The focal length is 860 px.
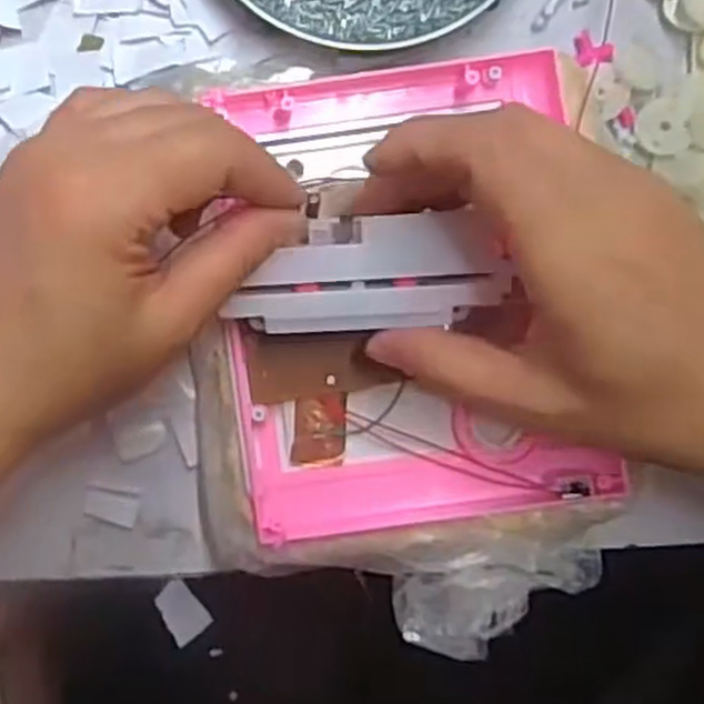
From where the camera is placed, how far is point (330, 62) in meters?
0.346

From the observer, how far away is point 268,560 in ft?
1.054

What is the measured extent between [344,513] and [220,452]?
0.170 feet

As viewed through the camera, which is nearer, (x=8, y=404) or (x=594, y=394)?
(x=8, y=404)

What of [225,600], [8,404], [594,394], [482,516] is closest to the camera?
[8,404]

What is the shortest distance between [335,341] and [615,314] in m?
0.106

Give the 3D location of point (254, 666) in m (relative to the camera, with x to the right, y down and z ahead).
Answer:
(-0.050, 0.151, 0.440)

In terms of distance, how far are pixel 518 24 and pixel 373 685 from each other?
1.001ft

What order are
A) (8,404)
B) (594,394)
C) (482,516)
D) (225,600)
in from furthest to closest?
(225,600) → (482,516) → (594,394) → (8,404)

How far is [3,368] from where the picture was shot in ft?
0.735

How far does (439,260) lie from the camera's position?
0.281 metres

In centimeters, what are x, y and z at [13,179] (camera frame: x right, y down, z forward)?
(-9.7, -4.9, 23.2)

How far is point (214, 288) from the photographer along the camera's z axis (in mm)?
253

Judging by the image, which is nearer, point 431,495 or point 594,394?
point 594,394

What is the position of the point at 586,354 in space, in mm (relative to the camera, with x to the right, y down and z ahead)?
(62, -1, 245)

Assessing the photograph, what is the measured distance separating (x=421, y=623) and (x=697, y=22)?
0.259 m

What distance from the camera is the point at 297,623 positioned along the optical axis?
445 millimetres

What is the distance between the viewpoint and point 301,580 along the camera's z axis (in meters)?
0.449

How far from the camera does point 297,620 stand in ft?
1.461

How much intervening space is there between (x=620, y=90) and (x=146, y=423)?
0.767ft

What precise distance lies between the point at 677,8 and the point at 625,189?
0.158m

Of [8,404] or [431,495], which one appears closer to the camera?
[8,404]

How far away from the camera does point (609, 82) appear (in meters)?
0.354
